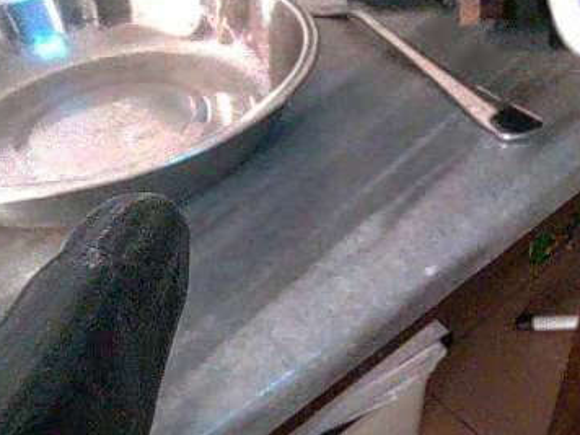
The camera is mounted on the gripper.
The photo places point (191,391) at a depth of 6.4 inches.
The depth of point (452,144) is 8.7 inches.
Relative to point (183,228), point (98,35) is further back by 6.9 inches.
